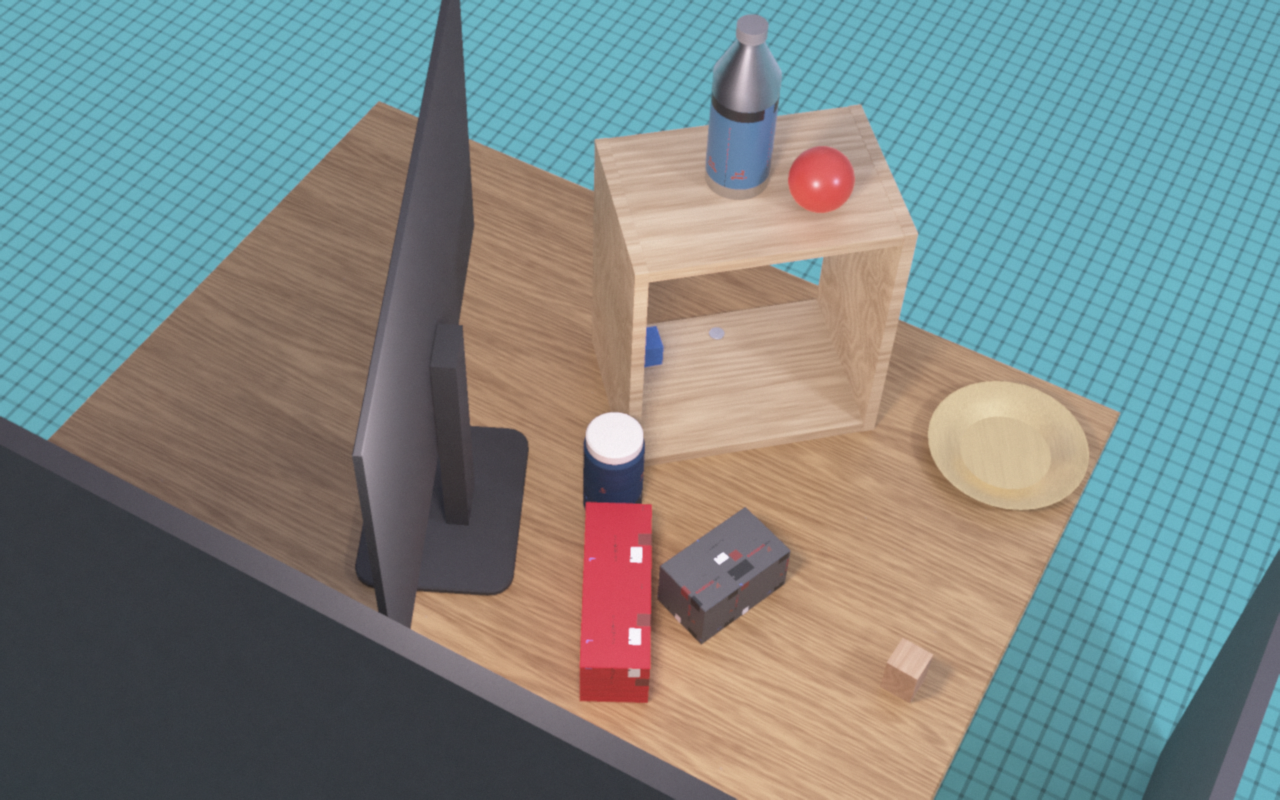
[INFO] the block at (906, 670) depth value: 1.74 meters
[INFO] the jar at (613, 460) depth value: 1.80 meters
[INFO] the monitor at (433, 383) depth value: 1.69 meters
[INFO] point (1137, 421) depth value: 2.86 meters
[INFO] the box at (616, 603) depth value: 1.76 meters
